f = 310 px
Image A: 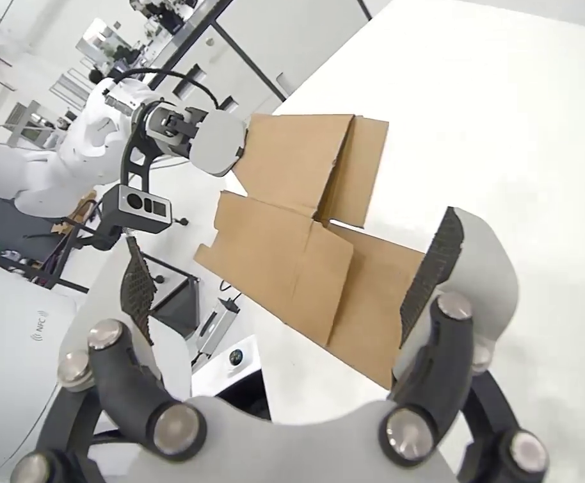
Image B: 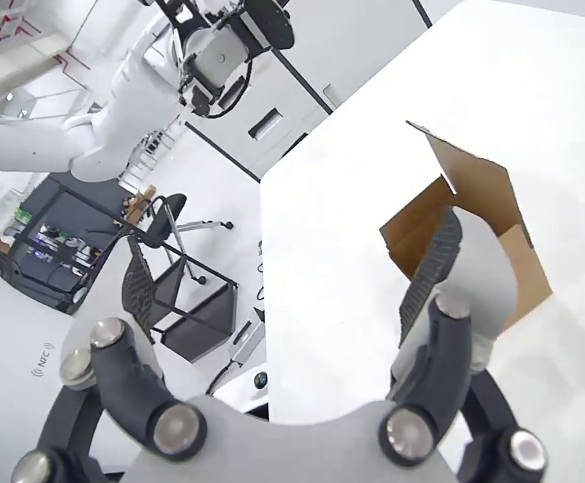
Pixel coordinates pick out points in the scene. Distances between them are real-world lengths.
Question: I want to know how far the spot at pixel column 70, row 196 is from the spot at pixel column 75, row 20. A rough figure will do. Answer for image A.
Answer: Around 244 in.

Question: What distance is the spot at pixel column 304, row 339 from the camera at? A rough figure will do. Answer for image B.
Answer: 16 in from the camera.

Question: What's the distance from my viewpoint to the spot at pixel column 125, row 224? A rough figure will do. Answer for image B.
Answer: 61 in, roughly.

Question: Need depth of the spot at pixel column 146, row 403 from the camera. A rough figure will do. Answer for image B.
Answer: That's 3 in.

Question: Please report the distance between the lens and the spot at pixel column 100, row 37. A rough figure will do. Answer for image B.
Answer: Estimated at 199 in.

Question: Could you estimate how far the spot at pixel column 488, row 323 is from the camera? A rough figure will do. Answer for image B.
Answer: About 3 in from the camera.

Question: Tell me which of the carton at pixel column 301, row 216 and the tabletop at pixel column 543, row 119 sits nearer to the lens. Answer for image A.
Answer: That's the carton.

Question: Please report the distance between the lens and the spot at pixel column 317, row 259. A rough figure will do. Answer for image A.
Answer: I'd say 8 in.

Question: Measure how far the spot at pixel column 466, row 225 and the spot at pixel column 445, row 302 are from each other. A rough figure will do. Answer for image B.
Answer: About 1 in.

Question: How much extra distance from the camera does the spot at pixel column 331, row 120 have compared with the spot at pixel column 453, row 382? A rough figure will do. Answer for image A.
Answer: 6 in more distance.

